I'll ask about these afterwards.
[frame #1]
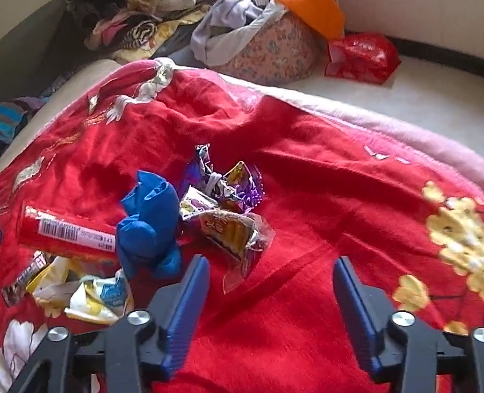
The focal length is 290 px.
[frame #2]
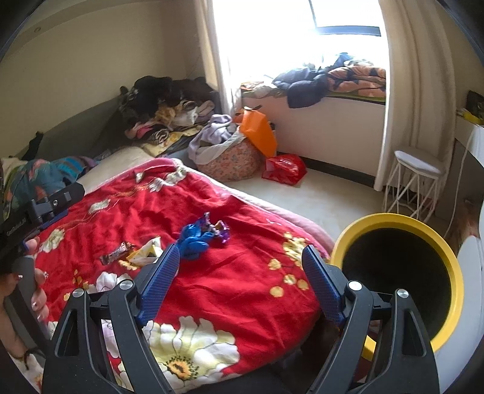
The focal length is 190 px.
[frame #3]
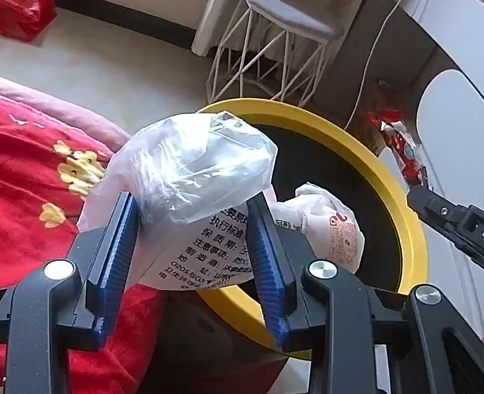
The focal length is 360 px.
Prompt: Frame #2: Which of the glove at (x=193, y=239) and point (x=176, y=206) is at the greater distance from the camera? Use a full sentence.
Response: Of the glove at (x=193, y=239) and point (x=176, y=206), the camera is farther from point (x=176, y=206).

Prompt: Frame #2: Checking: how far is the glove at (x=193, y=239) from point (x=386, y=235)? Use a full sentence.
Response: The distance separating the glove at (x=193, y=239) and point (x=386, y=235) is roughly 34.5 cm.

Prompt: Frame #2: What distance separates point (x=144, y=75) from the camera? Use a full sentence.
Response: The depth of point (x=144, y=75) is 180.8 cm.

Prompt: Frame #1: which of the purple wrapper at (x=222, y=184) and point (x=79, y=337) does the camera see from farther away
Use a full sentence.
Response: Of the purple wrapper at (x=222, y=184) and point (x=79, y=337), the one with the larger depth is the purple wrapper at (x=222, y=184).

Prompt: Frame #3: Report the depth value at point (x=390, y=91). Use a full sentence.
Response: The camera is separated from point (x=390, y=91) by 118.6 cm.

